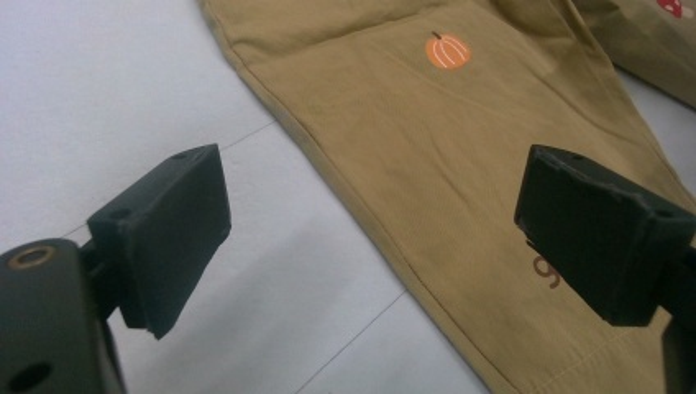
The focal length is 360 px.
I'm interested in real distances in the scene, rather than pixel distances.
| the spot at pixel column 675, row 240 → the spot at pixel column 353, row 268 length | 9.6cm |
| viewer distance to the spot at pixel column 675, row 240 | 6.2cm |
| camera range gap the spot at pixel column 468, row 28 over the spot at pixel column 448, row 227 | 5.6cm |
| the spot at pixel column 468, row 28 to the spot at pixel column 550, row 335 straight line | 16.8cm |
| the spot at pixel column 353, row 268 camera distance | 13.8cm |
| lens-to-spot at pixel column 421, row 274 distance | 14.0cm |
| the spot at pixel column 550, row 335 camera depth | 13.7cm |
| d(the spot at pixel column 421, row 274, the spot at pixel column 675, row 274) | 8.4cm |
